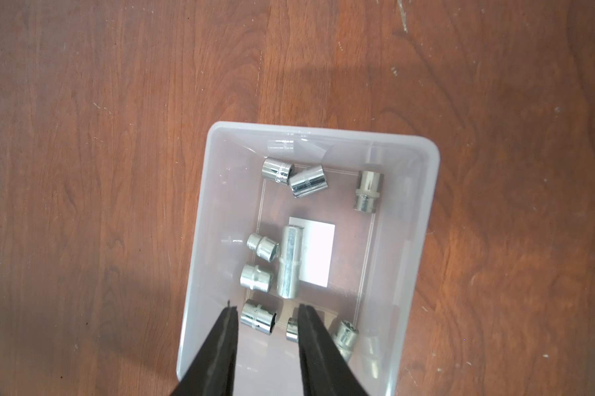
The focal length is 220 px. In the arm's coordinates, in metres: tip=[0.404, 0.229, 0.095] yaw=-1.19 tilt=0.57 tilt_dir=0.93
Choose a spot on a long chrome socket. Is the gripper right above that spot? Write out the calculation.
Long chrome socket: pixel (290, 259)
Going straight down, the gripper lands at: (305, 265)
Offset right in the picture ≈ -0.013 m
Offset up in the picture ≈ 0.003 m
Picture right, in the arm's axes = (cos(yaw), sin(yaw)) = (cos(-1.19), sin(-1.19)) = (0.372, -0.928)
Picture up, in the arm's axes = (-sin(yaw), cos(yaw)) = (0.928, 0.372)
Move = offset right · picture right + offset up · picture up = -0.013 · (0.372, -0.928) + 0.003 · (0.928, 0.372) = (-0.002, 0.013) m
Goal = tip + move = (0.404, 0.229) + (-0.002, 0.013) = (0.402, 0.242) m
Distance to move = √((-0.002)² + 0.013²) = 0.013 m
Lined up (within 0.02 m)? 0.013 < 0.02, so yes
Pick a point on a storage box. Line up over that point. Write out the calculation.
Storage box: pixel (246, 204)
Going straight down, the gripper lands at: (305, 265)
Offset right in the picture ≈ -0.041 m
Offset up in the picture ≈ 0.045 m
Picture right, in the arm's axes = (cos(yaw), sin(yaw)) = (cos(-1.19), sin(-1.19)) = (0.372, -0.928)
Picture up, in the arm's axes = (-sin(yaw), cos(yaw)) = (0.928, 0.372)
Move = offset right · picture right + offset up · picture up = -0.041 · (0.372, -0.928) + 0.045 · (0.928, 0.372) = (0.027, 0.055) m
Goal = tip + move = (0.404, 0.229) + (0.027, 0.055) = (0.431, 0.284) m
Distance to move = √(0.027² + 0.055²) = 0.061 m
Lined up before moving (within 0.02 m)? 0.061 ≥ 0.02, so no
